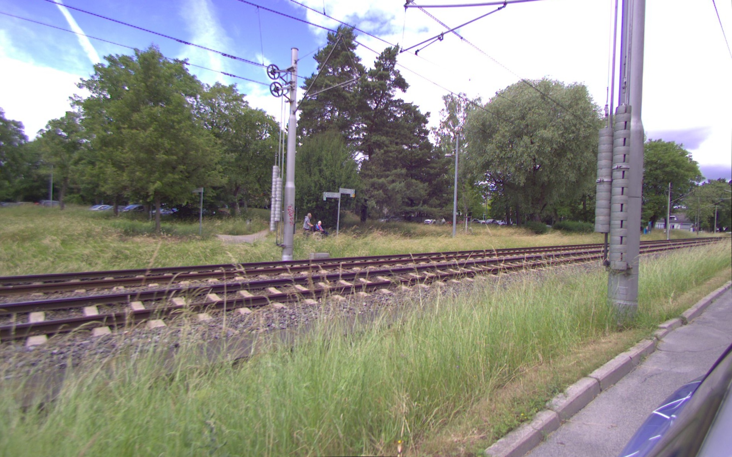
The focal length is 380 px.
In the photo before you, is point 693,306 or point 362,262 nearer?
point 693,306

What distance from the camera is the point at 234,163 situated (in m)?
36.3

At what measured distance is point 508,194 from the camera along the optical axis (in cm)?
5195

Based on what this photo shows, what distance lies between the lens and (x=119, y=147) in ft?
60.8

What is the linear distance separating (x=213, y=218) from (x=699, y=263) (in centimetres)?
3219

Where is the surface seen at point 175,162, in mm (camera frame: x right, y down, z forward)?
(-9367, -2988, 19071)

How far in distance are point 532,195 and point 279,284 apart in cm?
3949

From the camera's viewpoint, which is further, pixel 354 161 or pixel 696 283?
pixel 354 161

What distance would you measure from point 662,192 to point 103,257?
81.2 metres

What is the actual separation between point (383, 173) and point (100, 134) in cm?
1791

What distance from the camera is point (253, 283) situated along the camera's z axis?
8.26m

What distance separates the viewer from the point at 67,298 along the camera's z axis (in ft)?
20.0

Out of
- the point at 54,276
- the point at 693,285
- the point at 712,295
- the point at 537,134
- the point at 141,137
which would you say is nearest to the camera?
the point at 712,295

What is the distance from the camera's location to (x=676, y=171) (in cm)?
6341

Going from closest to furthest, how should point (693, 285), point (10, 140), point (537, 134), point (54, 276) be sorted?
point (54, 276) → point (693, 285) → point (537, 134) → point (10, 140)

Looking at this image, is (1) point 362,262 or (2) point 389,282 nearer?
(2) point 389,282

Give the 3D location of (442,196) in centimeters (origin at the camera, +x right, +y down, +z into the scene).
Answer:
(910, -304, 4264)

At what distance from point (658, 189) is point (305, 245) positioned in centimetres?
7278

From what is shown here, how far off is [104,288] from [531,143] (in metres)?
38.4

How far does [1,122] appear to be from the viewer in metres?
54.3

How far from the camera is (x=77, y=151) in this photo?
32.8 m

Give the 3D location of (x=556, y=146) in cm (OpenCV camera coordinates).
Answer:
(1921, -731, 3721)

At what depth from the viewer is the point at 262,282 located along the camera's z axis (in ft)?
27.5
